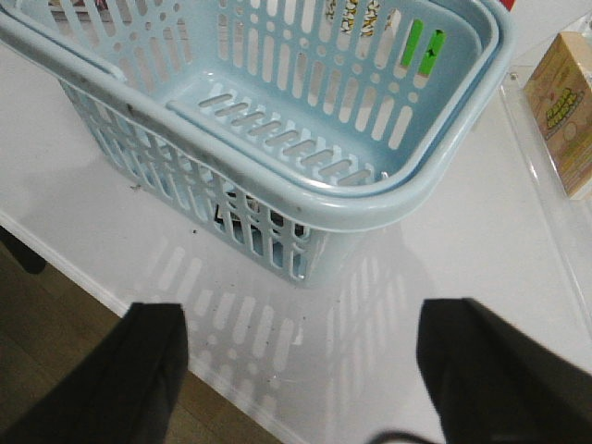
Who's closer to the camera, pixel (118, 38) or pixel (108, 395)? Answer in a sentence. Answer: Looking at pixel (118, 38) and pixel (108, 395), the camera sits closer to pixel (108, 395).
What is the depth value of the basket @ (305, 185) (millimeters)? No need to be exact. Answer in a sentence. Answer: The camera sees the basket @ (305, 185) at a depth of 222 mm.
How far back from the lens is pixel (476, 147) (millimeters)? No need to be exact. Answer in a sentence. Answer: In this image, the depth of pixel (476, 147) is roughly 495 mm.
